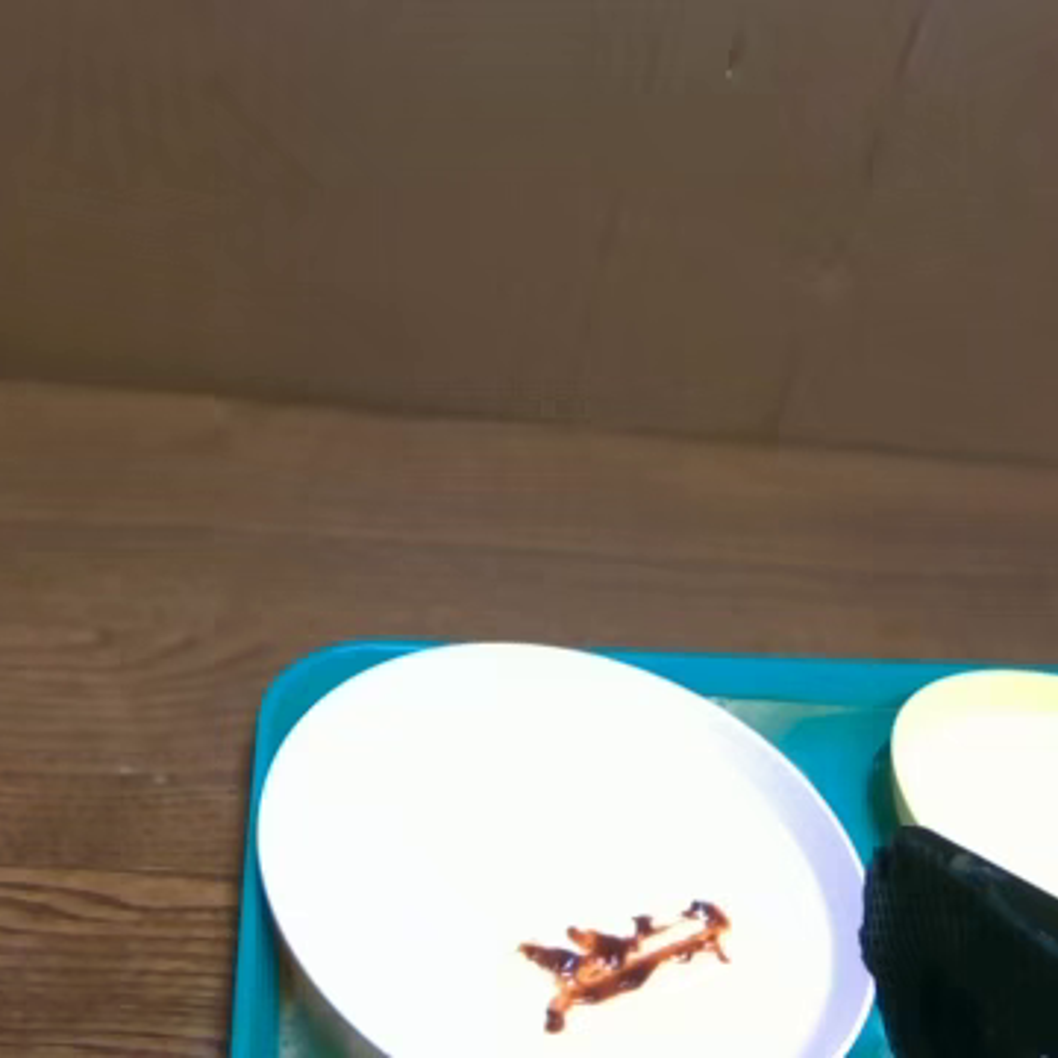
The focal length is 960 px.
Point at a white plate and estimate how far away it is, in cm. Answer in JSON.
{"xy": [515, 794], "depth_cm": 32.9}
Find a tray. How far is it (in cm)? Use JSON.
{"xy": [818, 703], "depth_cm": 39.3}
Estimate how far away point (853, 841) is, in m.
0.329
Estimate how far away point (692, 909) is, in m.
0.295
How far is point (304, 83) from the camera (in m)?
0.523
